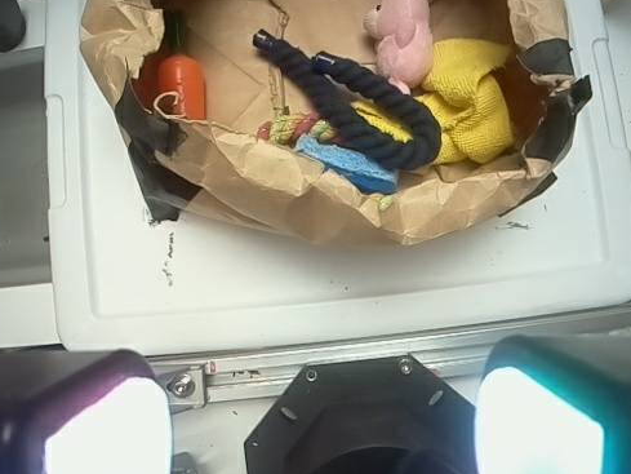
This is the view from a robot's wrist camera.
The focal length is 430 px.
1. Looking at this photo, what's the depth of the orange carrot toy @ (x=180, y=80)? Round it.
Approximately 28 cm.
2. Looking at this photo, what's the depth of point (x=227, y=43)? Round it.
Approximately 31 cm.
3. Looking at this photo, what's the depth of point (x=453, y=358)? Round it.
Approximately 31 cm.
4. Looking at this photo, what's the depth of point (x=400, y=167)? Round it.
Approximately 27 cm.
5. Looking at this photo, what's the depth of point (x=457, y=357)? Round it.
Approximately 31 cm.
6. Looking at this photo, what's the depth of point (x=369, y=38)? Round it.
Approximately 31 cm.
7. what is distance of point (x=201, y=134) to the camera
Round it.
Approximately 21 cm.
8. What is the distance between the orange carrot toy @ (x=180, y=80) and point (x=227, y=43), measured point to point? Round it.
Approximately 5 cm.
